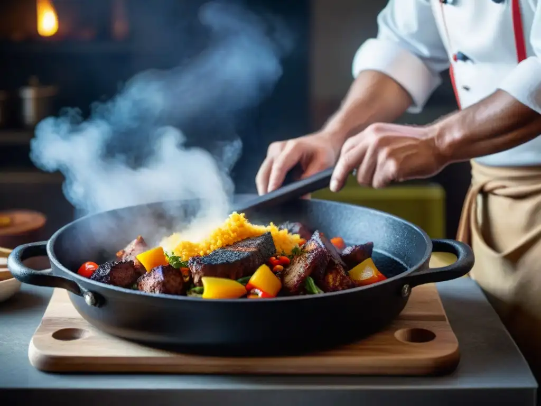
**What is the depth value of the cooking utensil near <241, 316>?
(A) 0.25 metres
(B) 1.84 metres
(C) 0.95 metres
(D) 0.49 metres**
(C) 0.95 metres

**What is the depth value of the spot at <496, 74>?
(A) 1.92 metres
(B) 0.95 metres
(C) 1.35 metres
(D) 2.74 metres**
(C) 1.35 metres

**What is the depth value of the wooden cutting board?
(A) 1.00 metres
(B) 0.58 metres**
(A) 1.00 metres

